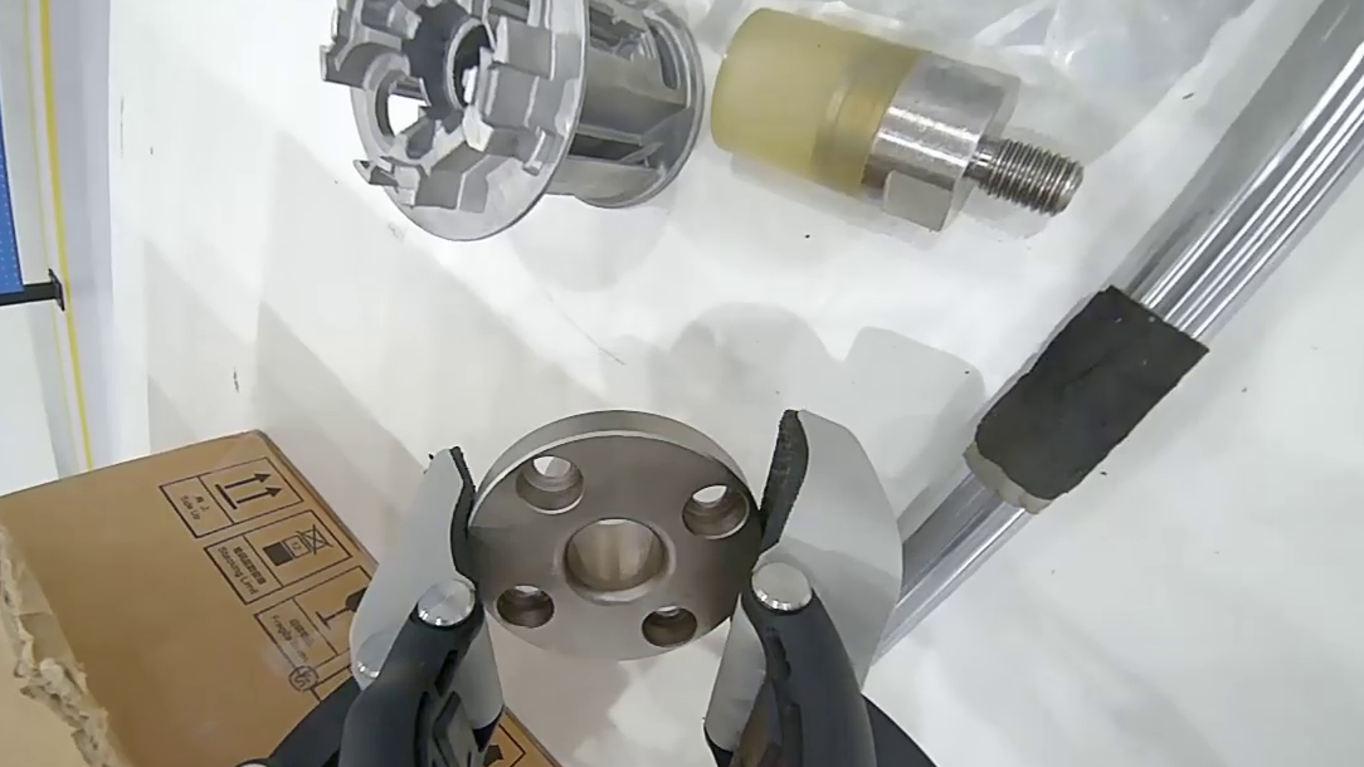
What is the longest measurement of the yellowish cylinder? Answer in cm. Digits only.
6.1
To pick up the yellowish cylinder, how wide is it across? Answer in cm. Digits only.
2.3
How much jaw opening does the black foam sleeve require? Answer in cm. Digits only.
1.9
For this image, determine the depth of the round metal disc. Answer in cm. Digits only.
11.4
Of the yellowish cylinder and the small printed carton, which lies nearer to the camera?
yellowish cylinder
How far is the round metal disc near (615, 555) from the small printed carton near (229, 581)? Answer in cm. Digits only.
19.4
